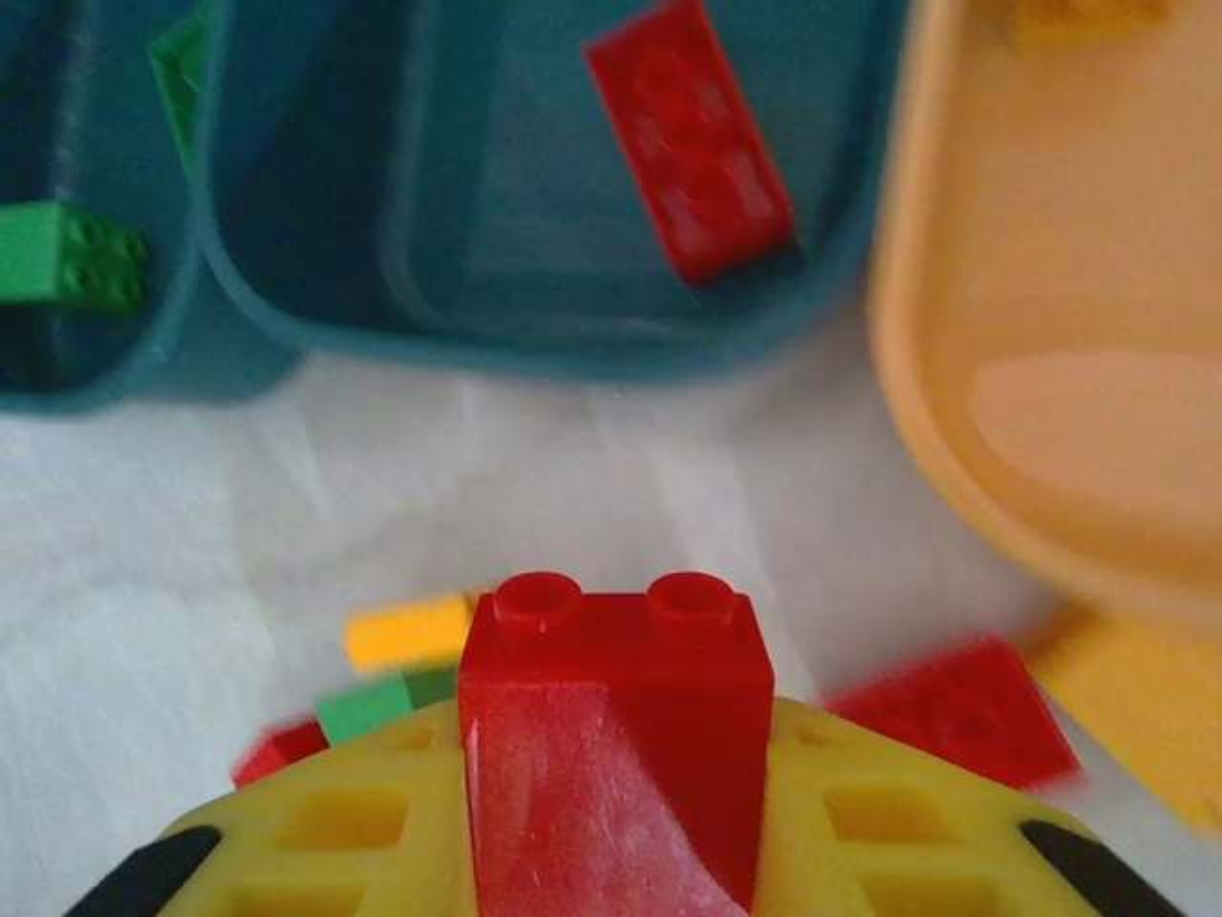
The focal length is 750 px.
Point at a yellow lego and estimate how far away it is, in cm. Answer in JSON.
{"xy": [422, 635], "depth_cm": 19.7}
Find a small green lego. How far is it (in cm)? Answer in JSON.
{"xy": [65, 256], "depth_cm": 25.3}
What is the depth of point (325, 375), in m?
0.251
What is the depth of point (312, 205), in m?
0.210
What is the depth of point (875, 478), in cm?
19.1
